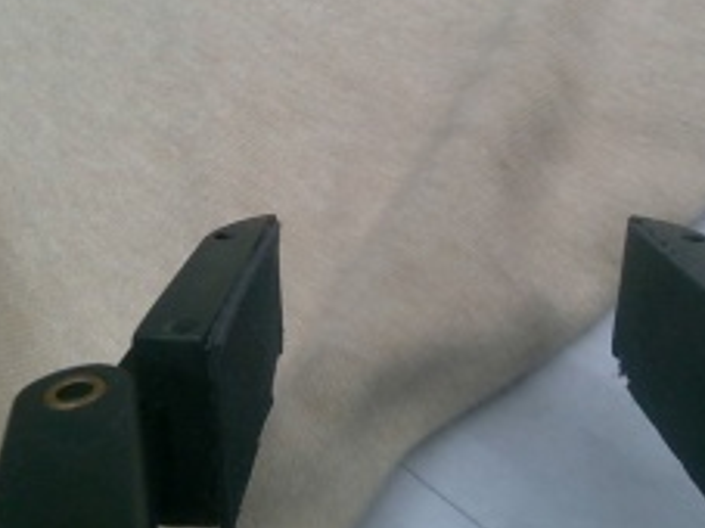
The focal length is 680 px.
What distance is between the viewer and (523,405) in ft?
0.440

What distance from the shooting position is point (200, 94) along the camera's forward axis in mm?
178

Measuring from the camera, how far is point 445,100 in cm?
16.1

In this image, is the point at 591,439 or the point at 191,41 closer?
the point at 591,439

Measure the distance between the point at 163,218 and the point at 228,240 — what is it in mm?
77

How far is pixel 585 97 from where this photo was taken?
15.1cm

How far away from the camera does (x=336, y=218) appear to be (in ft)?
0.509

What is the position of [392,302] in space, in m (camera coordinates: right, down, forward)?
(0.008, 0.007, 0.126)

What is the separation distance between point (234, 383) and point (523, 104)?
0.096m

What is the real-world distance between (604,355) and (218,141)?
0.104 metres

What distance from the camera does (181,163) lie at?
0.170m

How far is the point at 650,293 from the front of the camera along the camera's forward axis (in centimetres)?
8.7

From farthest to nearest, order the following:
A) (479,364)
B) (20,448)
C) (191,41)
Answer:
1. (191,41)
2. (479,364)
3. (20,448)

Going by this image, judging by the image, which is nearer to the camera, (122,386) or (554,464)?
(122,386)

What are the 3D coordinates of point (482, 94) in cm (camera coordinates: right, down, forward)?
(2.9, -3.7, 14.6)

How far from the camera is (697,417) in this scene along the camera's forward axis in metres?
0.077

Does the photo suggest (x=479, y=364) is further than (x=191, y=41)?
No

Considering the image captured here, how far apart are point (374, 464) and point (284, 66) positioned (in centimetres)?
10.4

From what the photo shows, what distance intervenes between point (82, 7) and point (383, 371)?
149 mm

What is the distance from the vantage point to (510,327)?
128 mm

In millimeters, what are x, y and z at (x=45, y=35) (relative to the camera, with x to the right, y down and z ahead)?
(-90, -67, 199)

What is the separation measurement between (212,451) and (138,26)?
155 millimetres

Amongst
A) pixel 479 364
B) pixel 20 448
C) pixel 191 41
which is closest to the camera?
pixel 20 448
